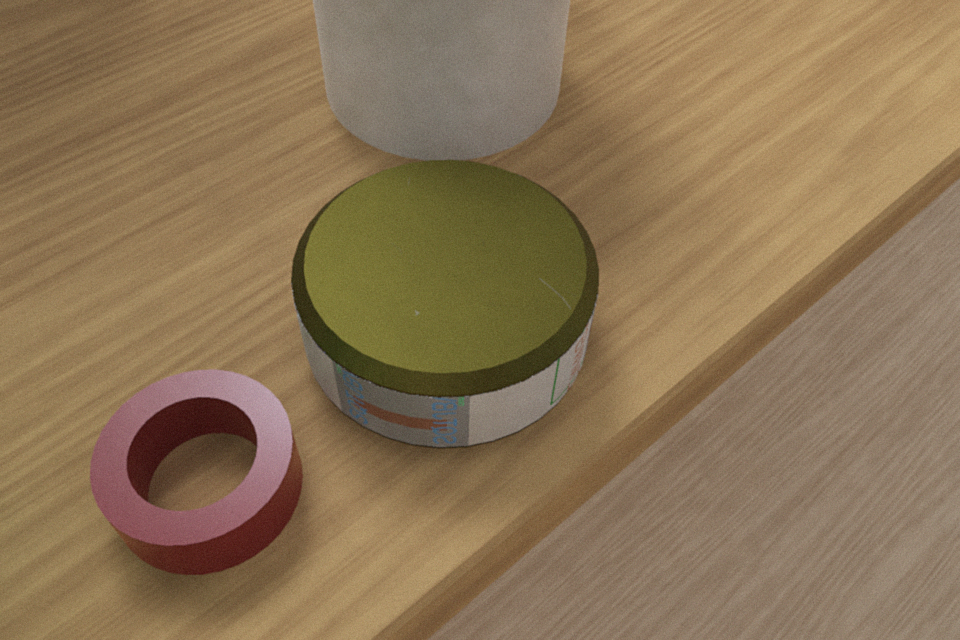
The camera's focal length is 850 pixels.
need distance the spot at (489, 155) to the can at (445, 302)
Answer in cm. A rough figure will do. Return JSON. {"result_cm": 10}
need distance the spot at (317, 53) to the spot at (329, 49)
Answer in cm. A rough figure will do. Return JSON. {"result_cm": 5}
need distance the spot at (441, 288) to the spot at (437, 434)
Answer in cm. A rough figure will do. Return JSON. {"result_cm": 4}
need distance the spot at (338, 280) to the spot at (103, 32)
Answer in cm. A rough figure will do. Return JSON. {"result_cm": 20}
